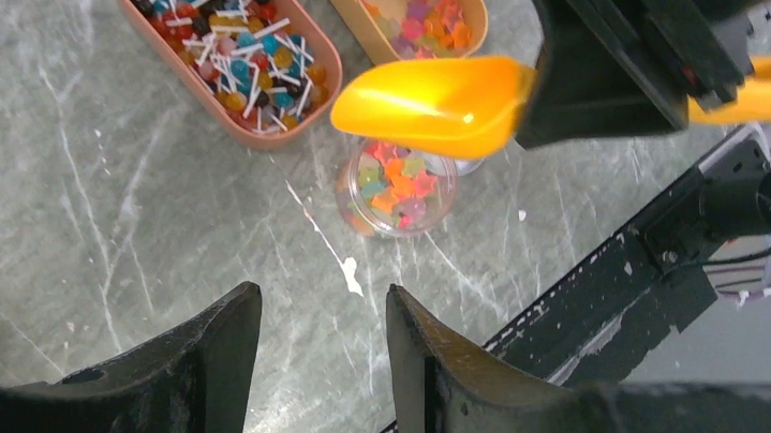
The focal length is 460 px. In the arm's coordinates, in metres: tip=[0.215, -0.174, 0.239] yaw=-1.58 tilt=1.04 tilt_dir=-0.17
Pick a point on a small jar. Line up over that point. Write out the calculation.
Small jar: pixel (394, 191)
Where the gripper would land: (256, 295)
Error right in the picture ≈ 0.100 m
Error up in the picture ≈ 0.082 m
Picture right, in the arm's axes = (cos(yaw), sin(yaw)) = (cos(-1.58), sin(-1.58)) = (-0.009, -1.000)
Picture up, in the arm's axes = (-sin(yaw), cos(yaw)) = (1.000, -0.009)
Move = error right × picture right + error up × picture up = 0.100 × (-0.009, -1.000) + 0.082 × (1.000, -0.009) = (0.081, -0.101) m
New position = tip + move = (0.215, -0.174) + (0.081, -0.101) = (0.296, -0.275) m
Length of the move = √(0.081² + (-0.101)²) = 0.129 m
Lined up before the move (within 0.02 m)? 0.129 ≥ 0.02, so no
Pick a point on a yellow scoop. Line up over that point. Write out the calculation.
Yellow scoop: pixel (441, 105)
Where the gripper would land: (256, 295)
Error right in the picture ≈ 0.080 m
Error up in the picture ≈ 0.102 m
Picture right, in the arm's axes = (cos(yaw), sin(yaw)) = (cos(-1.58), sin(-1.58)) = (-0.009, -1.000)
Picture up, in the arm's axes = (-sin(yaw), cos(yaw)) = (1.000, -0.009)
Move = error right × picture right + error up × picture up = 0.080 × (-0.009, -1.000) + 0.102 × (1.000, -0.009) = (0.101, -0.081) m
New position = tip + move = (0.215, -0.174) + (0.101, -0.081) = (0.316, -0.255) m
Length of the move = √(0.101² + (-0.081)²) = 0.129 m
Lined up before the move (within 0.02 m)? 0.129 ≥ 0.02, so no
